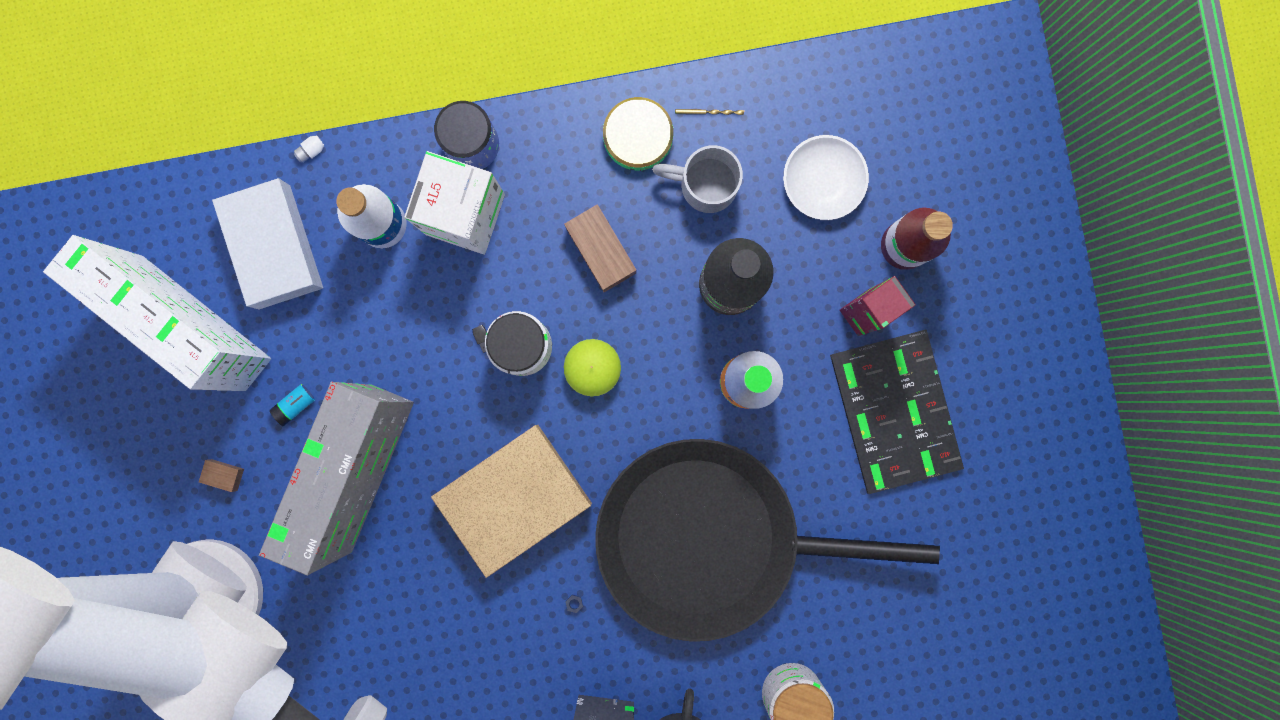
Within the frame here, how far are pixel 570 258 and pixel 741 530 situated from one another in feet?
1.278

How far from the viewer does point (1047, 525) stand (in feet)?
6.826

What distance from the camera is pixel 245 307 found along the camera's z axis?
2.085 m

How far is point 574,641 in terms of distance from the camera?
2076 mm

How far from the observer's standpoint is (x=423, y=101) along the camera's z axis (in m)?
2.773

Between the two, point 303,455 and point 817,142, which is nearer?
point 303,455

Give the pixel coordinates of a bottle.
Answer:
(735, 276)

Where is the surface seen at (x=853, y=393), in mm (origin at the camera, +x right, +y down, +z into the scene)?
(258, 40, 2071)

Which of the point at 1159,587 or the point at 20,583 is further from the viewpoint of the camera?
the point at 1159,587

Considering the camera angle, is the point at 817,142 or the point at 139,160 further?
the point at 139,160

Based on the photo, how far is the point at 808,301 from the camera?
2.087 metres

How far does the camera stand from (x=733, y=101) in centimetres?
209.3

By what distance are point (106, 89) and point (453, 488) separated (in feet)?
3.781

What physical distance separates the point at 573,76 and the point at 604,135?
74.4 centimetres

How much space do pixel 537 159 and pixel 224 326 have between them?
425 millimetres

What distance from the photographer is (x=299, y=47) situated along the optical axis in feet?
9.105

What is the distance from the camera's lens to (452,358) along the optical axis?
2.084m

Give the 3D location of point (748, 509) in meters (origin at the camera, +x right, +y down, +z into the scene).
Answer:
(0.131, 0.181, 2.076)
